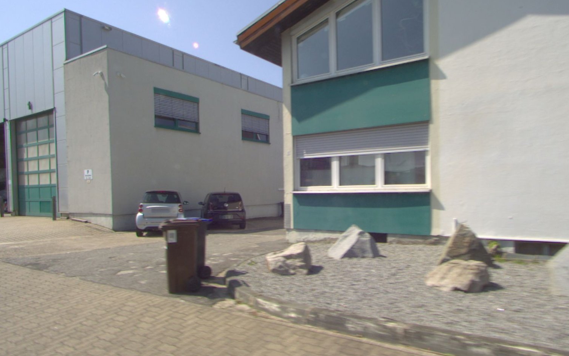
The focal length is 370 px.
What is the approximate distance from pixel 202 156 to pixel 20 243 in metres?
8.43

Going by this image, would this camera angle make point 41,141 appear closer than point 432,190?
No

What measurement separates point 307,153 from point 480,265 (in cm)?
540

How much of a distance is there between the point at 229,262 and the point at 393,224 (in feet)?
11.9

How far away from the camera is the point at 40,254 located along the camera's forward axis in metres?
8.95

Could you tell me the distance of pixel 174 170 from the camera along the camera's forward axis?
1705 centimetres

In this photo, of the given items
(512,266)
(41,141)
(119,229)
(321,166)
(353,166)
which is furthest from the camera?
(41,141)

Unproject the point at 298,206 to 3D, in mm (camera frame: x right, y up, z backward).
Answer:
(385, -724, -9667)

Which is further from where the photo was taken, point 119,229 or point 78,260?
point 119,229

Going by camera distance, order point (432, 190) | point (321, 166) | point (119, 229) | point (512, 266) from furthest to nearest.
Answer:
point (119, 229) > point (321, 166) > point (432, 190) > point (512, 266)

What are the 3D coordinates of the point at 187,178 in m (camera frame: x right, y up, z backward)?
(-4.46, -0.02, -17.59)

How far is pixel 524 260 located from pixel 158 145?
47.1ft

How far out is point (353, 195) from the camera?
8720 mm

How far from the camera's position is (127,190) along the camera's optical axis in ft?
50.0

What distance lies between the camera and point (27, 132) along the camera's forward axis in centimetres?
1984

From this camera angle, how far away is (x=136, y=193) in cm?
1553

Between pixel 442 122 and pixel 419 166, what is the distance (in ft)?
3.75

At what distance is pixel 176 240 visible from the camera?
16.4 feet

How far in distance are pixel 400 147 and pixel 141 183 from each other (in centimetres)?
1136

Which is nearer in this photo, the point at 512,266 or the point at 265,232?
the point at 512,266

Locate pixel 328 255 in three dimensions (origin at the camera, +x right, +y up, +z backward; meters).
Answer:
(0.85, -1.42, -6.91)

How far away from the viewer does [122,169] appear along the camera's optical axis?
49.5ft

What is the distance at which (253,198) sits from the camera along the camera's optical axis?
2123 cm
